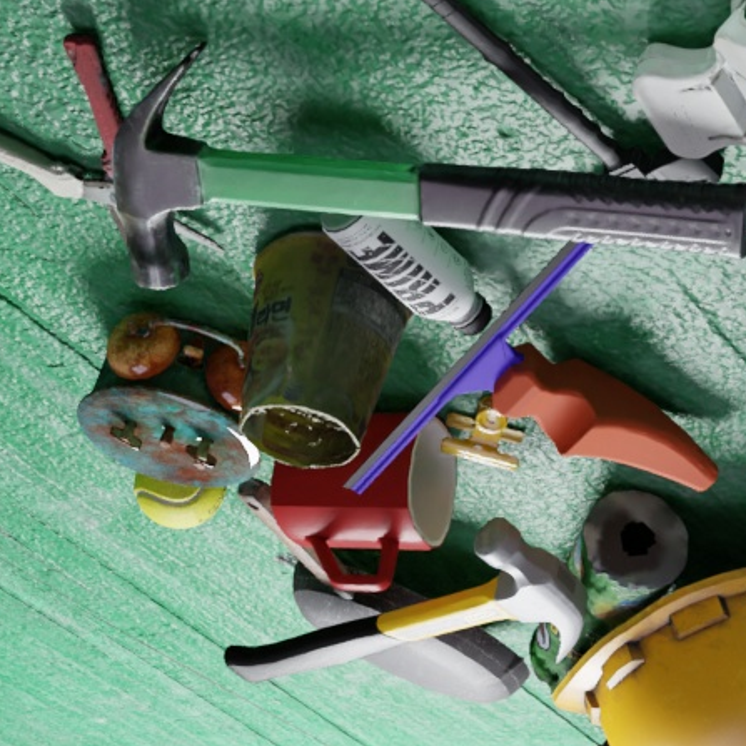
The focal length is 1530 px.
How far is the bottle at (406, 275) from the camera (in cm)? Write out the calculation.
Edge pixels: (339, 215), (473, 334)
Physical size parallel to the image plane ≈ 9.7 cm
Apparent size = sqrt((473 - 339)^2 + (334 - 215)^2) = 179 px
Distance = focal length * physical size / apparent size = 1530 * 9.7 / 179 = 82.9 cm
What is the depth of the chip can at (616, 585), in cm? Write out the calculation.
Edge pixels: (643, 491), (553, 687)
Physical size parallel to the image plane ≈ 15.3 cm
Apparent size = sqrt((643 - 553)^2 + (687 - 491)^2) = 216 px
Distance = focal length * physical size / apparent size = 1530 * 15.3 / 216 = 108.4 cm
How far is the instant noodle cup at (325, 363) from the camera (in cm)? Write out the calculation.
Edge pixels: (316, 229), (316, 468)
Physical size parallel to the image plane ≈ 13.5 cm
Apparent size = 468 - 229 = 239 px
Distance = focal length * physical size / apparent size = 1530 * 13.5 / 239 = 86.4 cm
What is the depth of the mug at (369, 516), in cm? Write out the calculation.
Edge pixels: (270, 495), (455, 495)
Physical size parallel to the image plane ≈ 12.0 cm
Apparent size = 455 - 270 = 185 px
Distance = focal length * physical size / apparent size = 1530 * 12.0 / 185 = 99.2 cm
